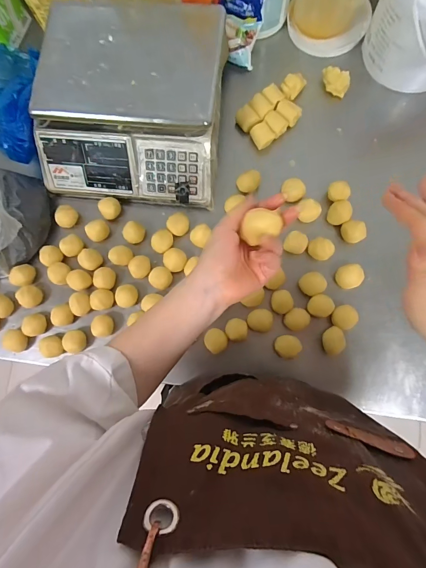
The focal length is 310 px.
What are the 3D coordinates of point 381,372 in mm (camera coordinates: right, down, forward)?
(304, 161, 572)

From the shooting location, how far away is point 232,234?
1.141ft

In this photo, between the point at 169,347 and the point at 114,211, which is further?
the point at 114,211

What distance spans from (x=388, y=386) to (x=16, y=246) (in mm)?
735

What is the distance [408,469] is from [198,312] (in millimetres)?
221

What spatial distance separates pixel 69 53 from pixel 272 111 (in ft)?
1.23

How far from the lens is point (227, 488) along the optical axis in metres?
0.21

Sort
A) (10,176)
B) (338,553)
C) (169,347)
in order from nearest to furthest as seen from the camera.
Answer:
1. (338,553)
2. (169,347)
3. (10,176)

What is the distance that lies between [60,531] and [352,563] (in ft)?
0.54

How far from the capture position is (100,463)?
23.5 centimetres

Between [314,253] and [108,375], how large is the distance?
0.42m

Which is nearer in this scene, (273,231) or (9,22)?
(273,231)

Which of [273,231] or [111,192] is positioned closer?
[273,231]

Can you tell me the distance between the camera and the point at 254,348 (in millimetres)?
598

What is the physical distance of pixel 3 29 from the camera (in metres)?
0.66

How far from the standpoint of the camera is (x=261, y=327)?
577 millimetres

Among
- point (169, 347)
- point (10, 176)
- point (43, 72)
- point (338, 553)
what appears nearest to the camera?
point (338, 553)

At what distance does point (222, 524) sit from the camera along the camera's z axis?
0.18m

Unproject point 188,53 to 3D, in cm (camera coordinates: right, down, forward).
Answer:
(-4.2, -39.0, 54.2)

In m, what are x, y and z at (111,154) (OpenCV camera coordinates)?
(-0.184, -0.234, 0.569)

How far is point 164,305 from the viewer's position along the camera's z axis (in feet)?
1.12

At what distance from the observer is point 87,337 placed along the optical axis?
58.6 cm

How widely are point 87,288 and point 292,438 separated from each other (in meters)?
0.47
